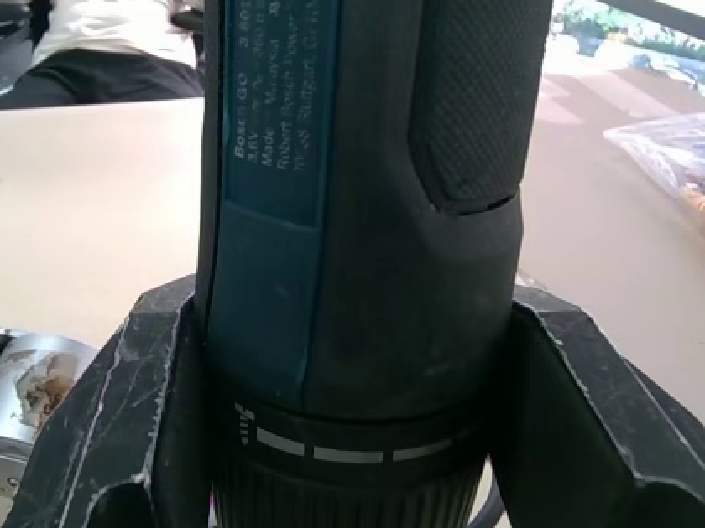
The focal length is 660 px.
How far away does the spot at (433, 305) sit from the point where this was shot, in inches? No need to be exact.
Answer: Depth: 3 inches.
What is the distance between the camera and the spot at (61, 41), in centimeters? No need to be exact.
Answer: That's 131 centimeters.
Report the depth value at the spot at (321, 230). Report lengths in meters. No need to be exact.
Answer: The camera is 0.06 meters from the spot at (321, 230).
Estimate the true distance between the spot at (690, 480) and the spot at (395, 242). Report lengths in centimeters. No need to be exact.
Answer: Estimated: 3 centimeters.
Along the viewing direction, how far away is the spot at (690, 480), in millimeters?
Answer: It's 62 millimeters away.
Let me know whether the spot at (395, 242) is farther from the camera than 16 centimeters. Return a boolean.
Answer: false
